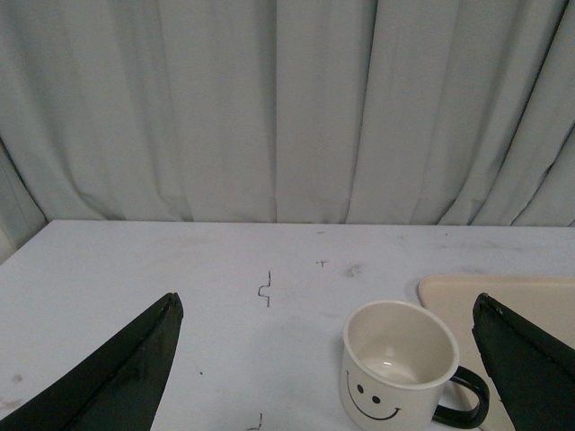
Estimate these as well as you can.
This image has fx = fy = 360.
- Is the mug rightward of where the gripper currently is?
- Yes
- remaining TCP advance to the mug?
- Roughly 17.1 centimeters
